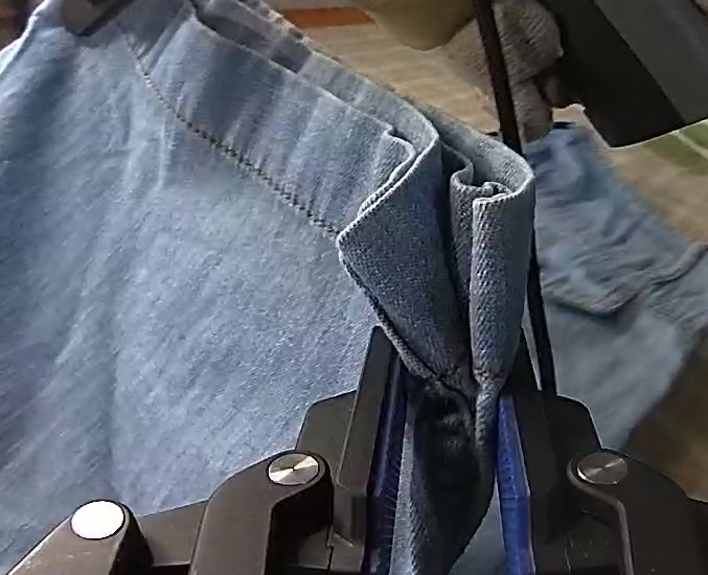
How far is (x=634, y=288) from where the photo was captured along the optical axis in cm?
31.8

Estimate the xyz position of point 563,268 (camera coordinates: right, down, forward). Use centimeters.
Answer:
(10.8, -0.9, 32.3)

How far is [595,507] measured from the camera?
72 mm

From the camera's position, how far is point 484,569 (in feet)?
0.633

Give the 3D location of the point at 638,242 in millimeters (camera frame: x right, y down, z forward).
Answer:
(168, -24, 358)

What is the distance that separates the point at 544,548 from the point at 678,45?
106 mm

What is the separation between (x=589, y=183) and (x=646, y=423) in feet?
0.628

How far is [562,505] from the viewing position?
7.4cm

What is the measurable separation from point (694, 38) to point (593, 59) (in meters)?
0.023

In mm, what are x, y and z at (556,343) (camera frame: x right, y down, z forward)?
(90, 27, 282)

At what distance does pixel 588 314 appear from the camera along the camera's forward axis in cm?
30.1

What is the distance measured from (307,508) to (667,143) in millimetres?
619

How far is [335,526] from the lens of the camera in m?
0.075

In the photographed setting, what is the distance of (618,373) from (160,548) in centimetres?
23.9

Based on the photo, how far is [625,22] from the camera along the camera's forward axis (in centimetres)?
11.9

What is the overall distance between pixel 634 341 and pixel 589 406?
0.181 ft

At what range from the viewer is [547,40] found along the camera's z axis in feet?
0.418

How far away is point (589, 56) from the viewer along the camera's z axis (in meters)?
0.127
